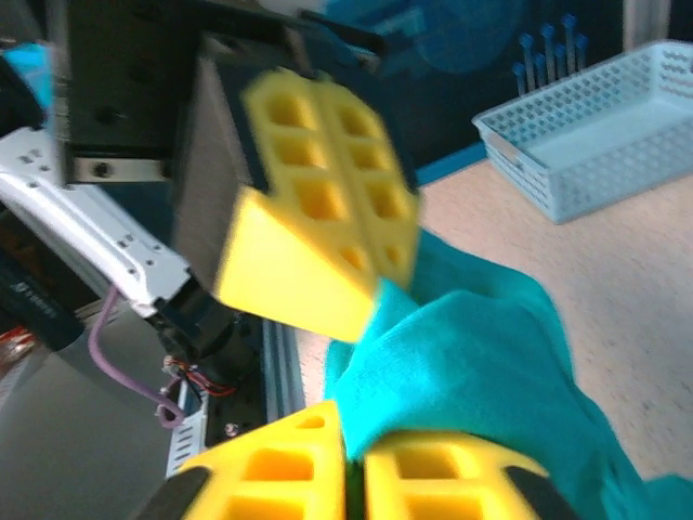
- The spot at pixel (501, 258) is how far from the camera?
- ~51.3 cm
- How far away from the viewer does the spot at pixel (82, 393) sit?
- ~61.2 cm
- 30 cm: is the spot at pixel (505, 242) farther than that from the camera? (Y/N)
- Y
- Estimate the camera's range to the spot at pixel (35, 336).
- ~71.1 cm
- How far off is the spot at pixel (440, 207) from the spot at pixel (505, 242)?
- ~13.7 cm
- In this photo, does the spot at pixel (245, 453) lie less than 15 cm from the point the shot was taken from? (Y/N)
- Y
